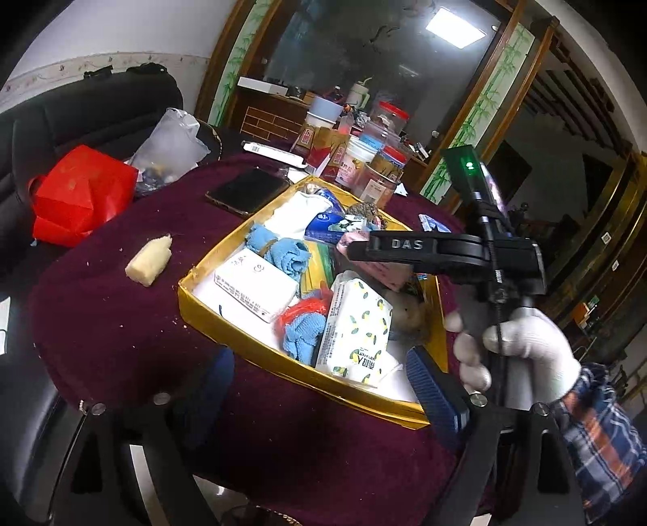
Input: How much distance separates the camera from the surface at column 324, row 440? No need to be exact. Answer in a sentence.
Output: The camera sees the surface at column 324, row 440 at a depth of 15cm.
Input: Which is more close to camera, the surface at column 414, row 189 or the surface at column 285, row 443? Answer in a sentence.
Output: Of the two, the surface at column 414, row 189 and the surface at column 285, row 443, the one nearest the camera is the surface at column 285, row 443.
Input: What is the depth value of the surface at column 235, row 423? No need to be exact. Answer in a sentence.
Output: The surface at column 235, row 423 has a depth from the camera of 13cm.
Input: Is the surface at column 485, row 325 less than 9cm out from the lens?
Output: no
Input: I want to know how far the surface at column 321, row 83 is from the camera. No need to be exact. Answer in a sentence.
Output: The surface at column 321, row 83 has a depth from the camera of 117cm.
